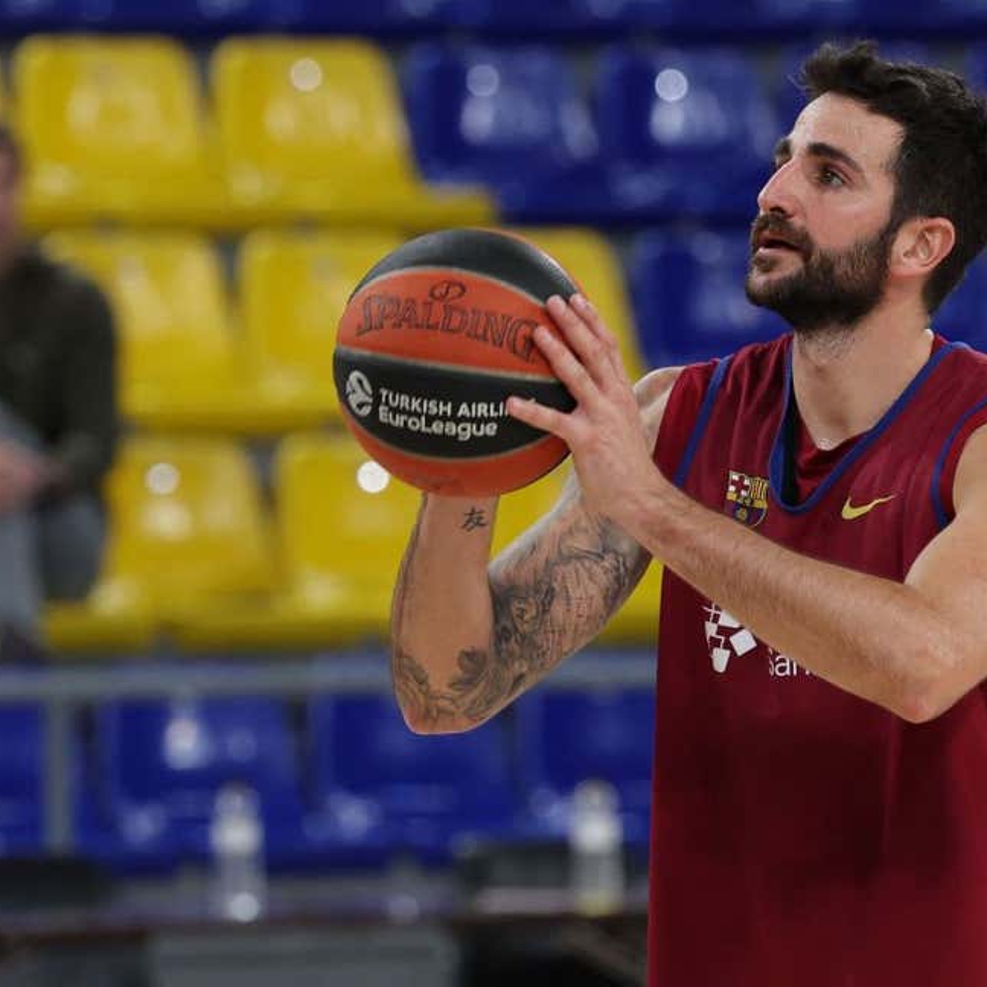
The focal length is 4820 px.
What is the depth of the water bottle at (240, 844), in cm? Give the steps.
Edges: (234, 784), (240, 922)
Physical size ≈ 34.2 cm
Size in the image = √((240 - 234)² + (922 - 784)²) = 138 px
Depth = focal length × physical size / size in the image = 4820 × 34.2 / 138 = 1194.5 cm
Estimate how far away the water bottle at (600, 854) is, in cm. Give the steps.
Edges: (593, 779), (599, 913)
Physical size ≈ 28.9 cm
Size in the image = √((599 - 593)² + (913 - 779)²) = 134 px
Depth = focal length × physical size / size in the image = 4820 × 28.9 / 134 = 1039.5 cm
